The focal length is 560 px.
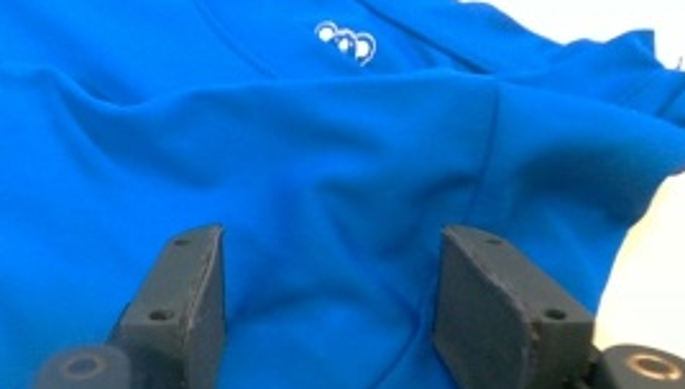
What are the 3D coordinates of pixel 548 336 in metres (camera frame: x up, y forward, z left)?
(-0.017, 0.068, -0.024)

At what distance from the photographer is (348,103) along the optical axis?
0.383ft

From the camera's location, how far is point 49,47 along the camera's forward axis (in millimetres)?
142

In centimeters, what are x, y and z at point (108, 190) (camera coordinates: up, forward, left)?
(0.1, 10.8, 4.7)

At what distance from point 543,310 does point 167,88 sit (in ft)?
0.322

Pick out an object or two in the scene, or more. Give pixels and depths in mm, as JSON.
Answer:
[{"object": "small white logo", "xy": [343, 42], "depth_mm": 147}, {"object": "shoulder cloth", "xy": [343, 172], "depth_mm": 108}]

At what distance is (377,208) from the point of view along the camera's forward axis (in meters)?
0.105

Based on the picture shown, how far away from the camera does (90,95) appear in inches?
4.87

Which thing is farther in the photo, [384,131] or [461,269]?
[384,131]

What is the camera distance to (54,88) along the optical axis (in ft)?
0.403

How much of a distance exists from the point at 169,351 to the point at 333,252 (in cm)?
4.1

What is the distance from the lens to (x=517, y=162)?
0.373 ft

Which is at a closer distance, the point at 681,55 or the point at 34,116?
the point at 34,116

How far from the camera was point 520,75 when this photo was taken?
0.465ft

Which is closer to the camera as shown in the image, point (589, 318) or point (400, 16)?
point (589, 318)

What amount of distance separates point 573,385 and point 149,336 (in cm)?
5.1

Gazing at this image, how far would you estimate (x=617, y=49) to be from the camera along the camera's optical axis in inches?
5.59
